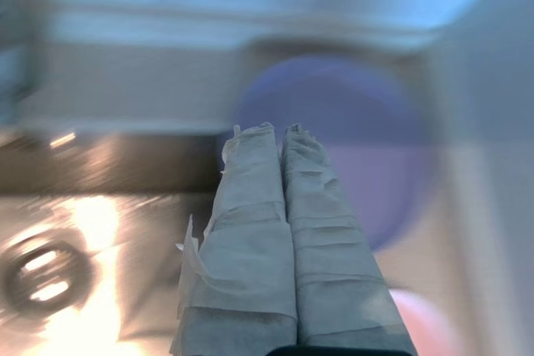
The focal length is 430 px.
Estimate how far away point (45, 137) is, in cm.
38.1
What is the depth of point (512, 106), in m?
0.389
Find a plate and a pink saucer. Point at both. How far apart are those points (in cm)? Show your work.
Plate: at (340, 124), depth ≈ 43.7 cm
Pink saucer: at (426, 338), depth ≈ 38.7 cm
Offset across the image ≈ 20.9 cm
Depth offset = 43.7 − 38.7 = 5.0 cm
Straight-line distance = √(offset across the image² + depth offset²) = √(20.9² + 5.0²) = 21.5 cm
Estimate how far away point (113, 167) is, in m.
0.489
